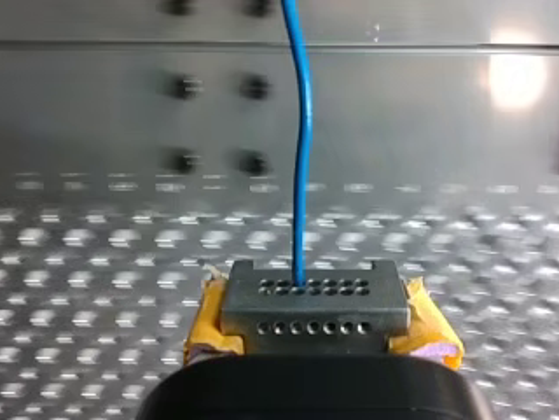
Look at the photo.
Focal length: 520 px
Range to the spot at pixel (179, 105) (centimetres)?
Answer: 21.3cm
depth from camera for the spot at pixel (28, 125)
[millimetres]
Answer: 220mm
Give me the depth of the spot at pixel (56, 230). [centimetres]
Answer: 23.3cm
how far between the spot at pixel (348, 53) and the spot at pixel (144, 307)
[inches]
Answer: 5.6in
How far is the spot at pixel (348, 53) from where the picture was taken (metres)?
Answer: 0.203m
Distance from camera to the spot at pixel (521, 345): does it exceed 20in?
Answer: no
